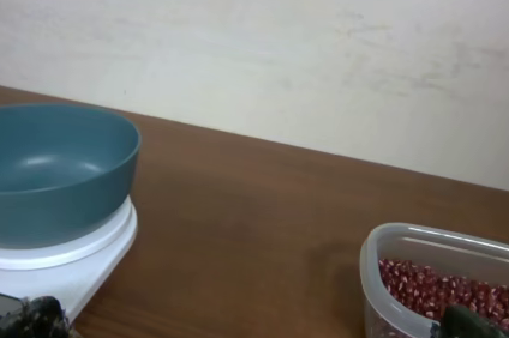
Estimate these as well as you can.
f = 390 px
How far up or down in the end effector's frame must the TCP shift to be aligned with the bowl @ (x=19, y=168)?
down 8 centimeters
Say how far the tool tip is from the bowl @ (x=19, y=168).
36 centimeters
